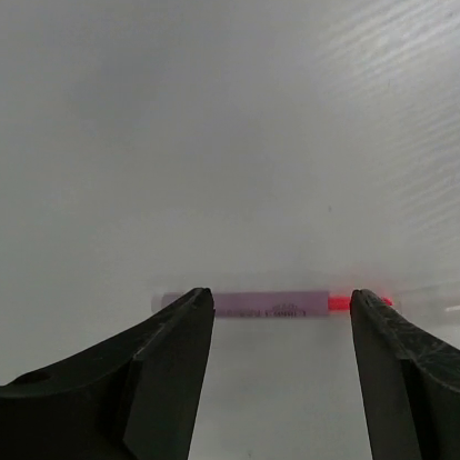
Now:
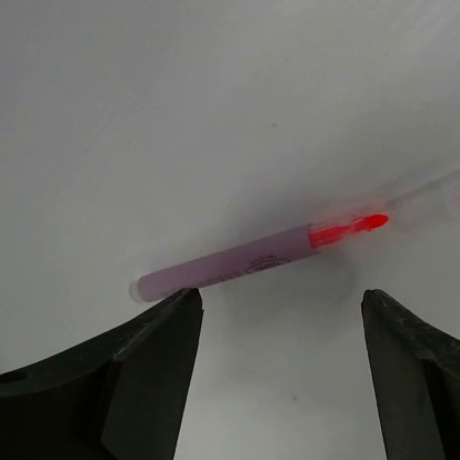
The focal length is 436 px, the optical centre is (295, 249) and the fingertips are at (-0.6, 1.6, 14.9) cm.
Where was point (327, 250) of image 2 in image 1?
[337, 316]
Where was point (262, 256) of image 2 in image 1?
[285, 303]
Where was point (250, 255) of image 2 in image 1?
[274, 300]
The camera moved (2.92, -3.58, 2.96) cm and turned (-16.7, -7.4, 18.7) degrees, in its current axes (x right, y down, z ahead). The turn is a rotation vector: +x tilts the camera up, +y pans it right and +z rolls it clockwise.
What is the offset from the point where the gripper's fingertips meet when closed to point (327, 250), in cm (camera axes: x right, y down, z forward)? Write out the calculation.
Same point in image 1: (337, 316)
Lens distortion: small
Without the rotation = (337, 316) rotated by (16.7, 7.4, -18.7) degrees = (393, 163)
Parallax in y = 163 - 250 = -87 px
Pixels from centre = 163 - 249 = -86 px
Depth = (focal length * move down - pixels from centre * move ahead) / parallax = (436 * (-3.58) - (-86) * 2.96) / (-87) = (-1560.88 - (-254.56)) / (-87) = -1306.32 / (-87) = 15.0 cm
Right of the camera = (x - centre x) * depth / focal length = (327 - 295) * 15.0 / 436 = 1.1 cm
Down from the camera = (y - centre y) * depth / focal length = (250 - 249) * 15.0 / 436 = 0.0 cm
Offset = (right, down, depth) - fingertips = (1.1, 0.0, 15.0) - (-0.6, 1.6, 14.9) = (1.7, -1.6, 0.1) cm
Between the fingers? maybe
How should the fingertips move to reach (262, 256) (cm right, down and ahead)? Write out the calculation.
Same point in image 1: (285, 303)
Lens distortion: small
Without the rotation = (285, 303) rotated by (16.7, 7.4, -18.7) degrees = (338, 168)
Parallax in y = 168 - 256 = -88 px
Pixels from centre = 168 - 249 = -81 px
Depth = (focal length * move down - pixels from centre * move ahead) / parallax = (436 * (-3.58) - (-81) * 2.96) / (-88) = (-1560.88 - (-239.76)) / (-88) = -1321.12 / (-88) = 15.0 cm
Right of the camera = (x - centre x) * depth / focal length = (262 - 295) * 15.0 / 436 = -1.1 cm
Down from the camera = (y - centre y) * depth / focal length = (256 - 249) * 15.0 / 436 = 0.2 cm
Offset = (right, down, depth) - fingertips = (-1.1, 0.2, 15.0) - (-0.6, 1.6, 14.9) = (-0.5, -1.4, 0.1) cm
Between the fingers? maybe
